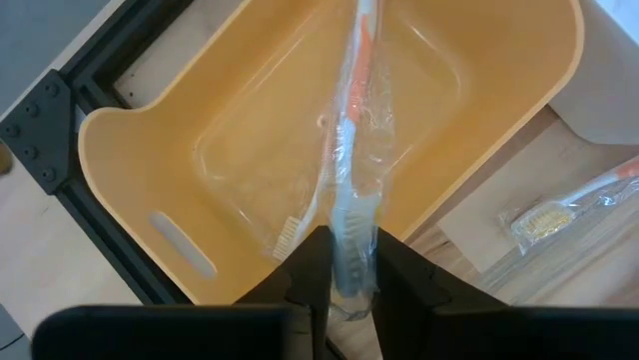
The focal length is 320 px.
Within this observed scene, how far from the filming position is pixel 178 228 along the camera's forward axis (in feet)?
0.55

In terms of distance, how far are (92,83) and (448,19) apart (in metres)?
0.23

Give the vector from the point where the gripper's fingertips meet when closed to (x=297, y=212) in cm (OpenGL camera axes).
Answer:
(-2.7, -0.1, -10.7)

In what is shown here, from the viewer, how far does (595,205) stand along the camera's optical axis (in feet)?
0.65

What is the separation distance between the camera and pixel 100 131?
0.15 metres

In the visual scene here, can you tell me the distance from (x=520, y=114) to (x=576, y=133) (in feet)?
0.32

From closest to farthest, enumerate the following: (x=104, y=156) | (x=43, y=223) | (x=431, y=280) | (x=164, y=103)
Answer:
(x=431, y=280) < (x=104, y=156) < (x=164, y=103) < (x=43, y=223)

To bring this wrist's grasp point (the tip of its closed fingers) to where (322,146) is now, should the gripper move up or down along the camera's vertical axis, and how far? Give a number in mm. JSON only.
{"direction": "up", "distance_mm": 43}

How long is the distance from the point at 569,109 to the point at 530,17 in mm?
73

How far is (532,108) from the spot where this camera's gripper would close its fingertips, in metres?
0.09

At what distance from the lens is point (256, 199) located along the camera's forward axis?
0.22 m

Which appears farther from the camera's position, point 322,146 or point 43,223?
point 43,223

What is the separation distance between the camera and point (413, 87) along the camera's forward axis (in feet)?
0.68

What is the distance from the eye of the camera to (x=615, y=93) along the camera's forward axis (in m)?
0.15

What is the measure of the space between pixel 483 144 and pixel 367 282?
0.277 ft

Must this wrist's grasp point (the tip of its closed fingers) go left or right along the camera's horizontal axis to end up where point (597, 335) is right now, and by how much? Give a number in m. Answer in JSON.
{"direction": "right", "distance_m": 0.020}

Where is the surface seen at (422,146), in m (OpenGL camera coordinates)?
(0.064, 0.023, -0.205)

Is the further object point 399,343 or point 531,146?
point 531,146

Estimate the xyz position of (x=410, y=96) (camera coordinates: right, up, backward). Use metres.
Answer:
(0.057, 0.055, -0.206)

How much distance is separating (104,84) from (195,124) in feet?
0.25

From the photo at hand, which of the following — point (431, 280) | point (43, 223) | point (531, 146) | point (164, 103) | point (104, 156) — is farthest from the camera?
point (43, 223)

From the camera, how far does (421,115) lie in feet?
0.67

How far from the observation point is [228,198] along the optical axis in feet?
0.73

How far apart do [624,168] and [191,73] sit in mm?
258

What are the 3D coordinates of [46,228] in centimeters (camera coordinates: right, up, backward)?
(-21.0, -3.5, -24.3)

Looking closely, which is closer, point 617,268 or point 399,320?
point 399,320

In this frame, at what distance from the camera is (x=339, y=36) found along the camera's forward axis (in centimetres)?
21.0
